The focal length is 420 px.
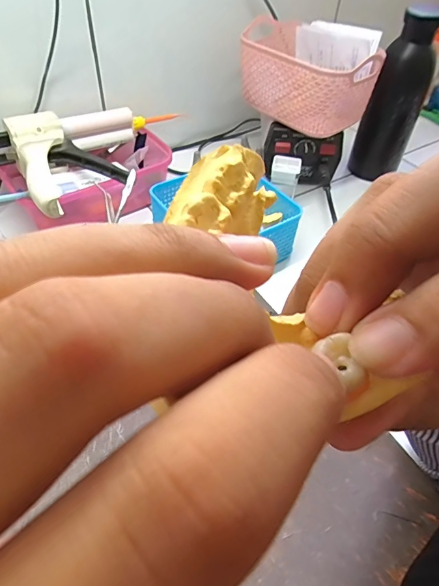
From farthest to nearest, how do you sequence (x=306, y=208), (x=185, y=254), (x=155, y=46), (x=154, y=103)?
(x=154, y=103) → (x=155, y=46) → (x=306, y=208) → (x=185, y=254)

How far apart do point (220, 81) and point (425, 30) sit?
0.289 metres

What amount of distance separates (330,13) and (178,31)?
9.29 inches

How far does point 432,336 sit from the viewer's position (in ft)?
0.231

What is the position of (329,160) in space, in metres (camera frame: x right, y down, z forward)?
(0.148, -0.176, 0.568)

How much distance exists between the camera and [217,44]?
2.015ft

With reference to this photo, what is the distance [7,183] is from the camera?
488 millimetres

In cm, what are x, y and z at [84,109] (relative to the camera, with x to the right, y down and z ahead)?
(-16.8, -22.7, 52.8)

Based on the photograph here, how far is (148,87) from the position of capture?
2.303ft

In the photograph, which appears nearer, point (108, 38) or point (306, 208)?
point (306, 208)

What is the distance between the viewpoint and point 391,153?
1.939 ft

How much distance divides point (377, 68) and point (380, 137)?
0.320 ft

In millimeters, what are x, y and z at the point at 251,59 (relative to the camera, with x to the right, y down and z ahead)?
(38, -284, 517)

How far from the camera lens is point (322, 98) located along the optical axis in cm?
48.0

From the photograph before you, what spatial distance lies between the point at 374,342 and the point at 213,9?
647mm

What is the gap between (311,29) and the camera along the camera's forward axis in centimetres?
52.6

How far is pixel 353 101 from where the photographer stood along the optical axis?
514 millimetres

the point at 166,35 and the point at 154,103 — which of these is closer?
the point at 166,35

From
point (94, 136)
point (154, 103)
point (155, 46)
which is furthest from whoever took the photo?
point (154, 103)

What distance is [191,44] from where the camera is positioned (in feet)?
2.073

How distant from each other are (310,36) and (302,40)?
0.014m

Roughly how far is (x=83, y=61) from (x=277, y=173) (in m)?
0.263

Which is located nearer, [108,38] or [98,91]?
[98,91]
